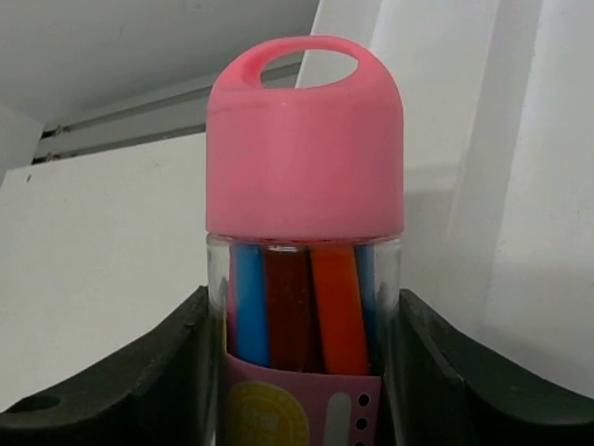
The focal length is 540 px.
Say the depth of the spot at (286, 379).
A. 6.4 cm
B. 10.5 cm
B
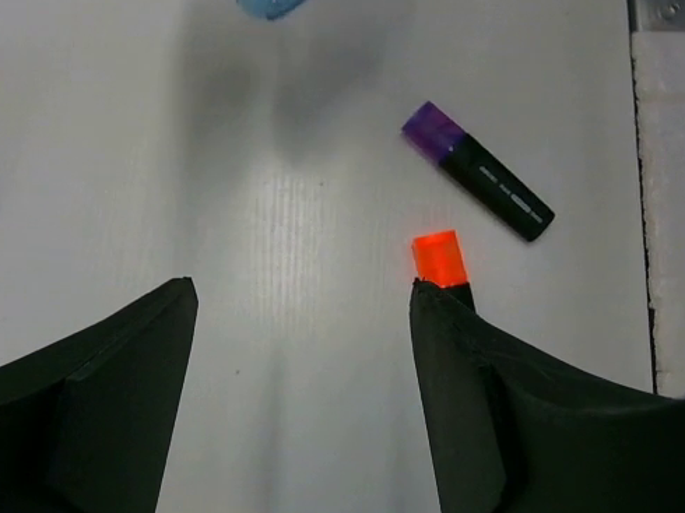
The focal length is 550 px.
Say the depth of the spot at (38, 34).
A. 34.6 cm
B. 65.7 cm
A
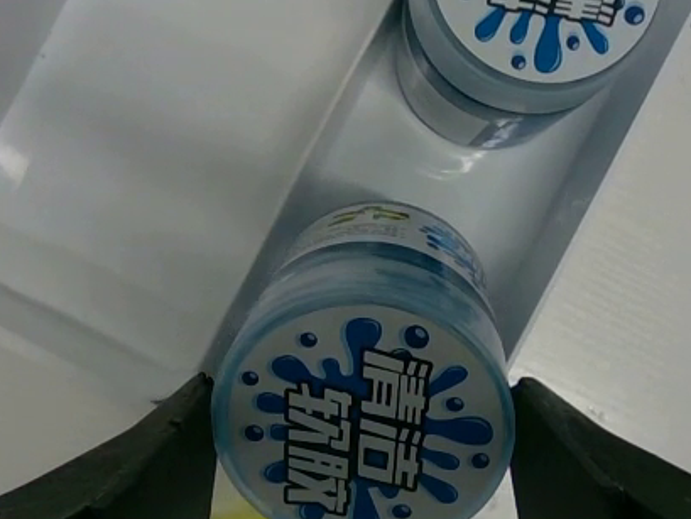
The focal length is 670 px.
Say the depth of the spot at (386, 409).
A. 8.0 cm
B. 13.3 cm
B
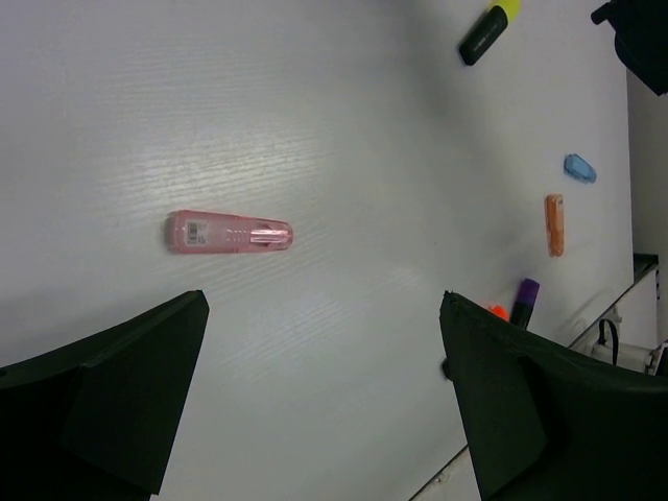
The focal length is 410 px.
Say the depth of the spot at (216, 167).
A. 18.1 cm
B. 26.9 cm
C. 12.1 cm
D. 8.1 cm
B
